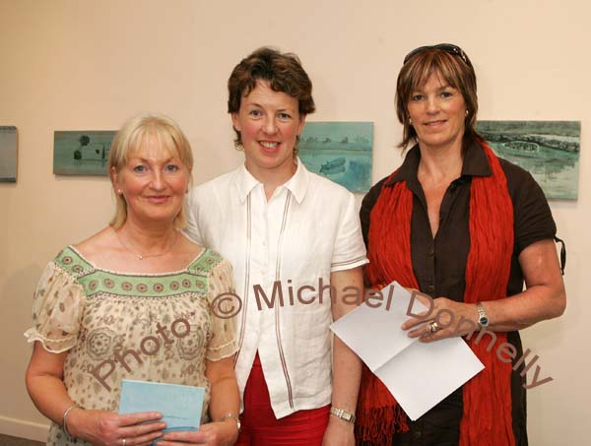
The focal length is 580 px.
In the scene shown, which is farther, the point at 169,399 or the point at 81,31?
the point at 81,31

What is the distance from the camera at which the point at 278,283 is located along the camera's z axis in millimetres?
1597

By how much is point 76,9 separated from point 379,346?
2796mm

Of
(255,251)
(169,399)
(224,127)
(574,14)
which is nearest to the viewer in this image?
(169,399)

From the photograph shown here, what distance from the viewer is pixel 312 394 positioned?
64.6 inches

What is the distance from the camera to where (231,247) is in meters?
1.64

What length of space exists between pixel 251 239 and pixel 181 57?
1.87 m

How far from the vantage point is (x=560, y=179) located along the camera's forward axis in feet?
8.38

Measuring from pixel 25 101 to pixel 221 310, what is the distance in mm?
2641

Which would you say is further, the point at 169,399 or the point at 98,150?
the point at 98,150

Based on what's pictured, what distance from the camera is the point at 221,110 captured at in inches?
123

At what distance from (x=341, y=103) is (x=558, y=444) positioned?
1895 millimetres

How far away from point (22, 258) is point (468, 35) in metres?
2.85

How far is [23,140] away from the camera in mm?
3535

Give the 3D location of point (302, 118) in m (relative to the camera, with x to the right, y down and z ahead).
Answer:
(0.02, -0.31, 1.73)

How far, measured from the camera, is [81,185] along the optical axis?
341 centimetres

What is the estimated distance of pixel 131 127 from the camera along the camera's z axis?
147cm

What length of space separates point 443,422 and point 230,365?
24.1 inches

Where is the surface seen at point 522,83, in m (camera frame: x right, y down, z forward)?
(1.02, -0.63, 2.61)

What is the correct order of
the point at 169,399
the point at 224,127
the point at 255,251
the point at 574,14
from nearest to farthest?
the point at 169,399
the point at 255,251
the point at 574,14
the point at 224,127

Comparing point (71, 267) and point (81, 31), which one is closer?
point (71, 267)

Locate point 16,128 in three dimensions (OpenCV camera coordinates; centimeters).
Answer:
(-171, -58, 353)

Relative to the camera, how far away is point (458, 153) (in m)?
1.74
